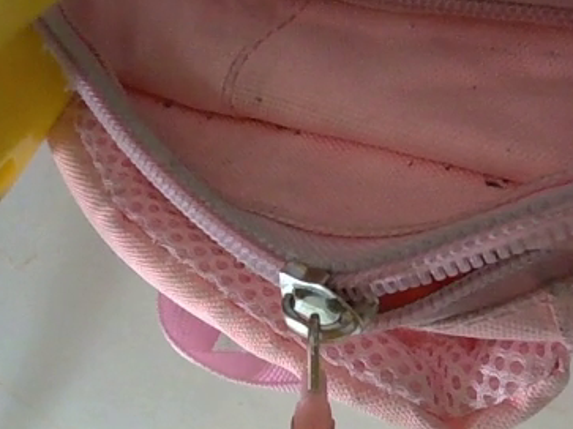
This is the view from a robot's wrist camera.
Is the camera more than 0.2 metres away from the metal slider at pixel [324, 309]? Reply YES or NO.
=> NO.
camera to the spot at [172, 357] distance pls
=> 0.202 metres.
For my depth test, please say which of the spot at [250, 194] and the zip at pixel [551, 221] is the farther object.
=> The spot at [250, 194].
Calculate the distance from the metal slider at pixel [324, 309] to the zip at pixel [551, 221].
=> 0.042 metres.
Estimate depth: the spot at [349, 276].
=> 0.110 metres.
Could you estimate how far the spot at [283, 245] is from the camera?
=> 0.118 metres.
Which is the more distant of the spot at [35, 139] and the spot at [436, 251]?
=> The spot at [35, 139].
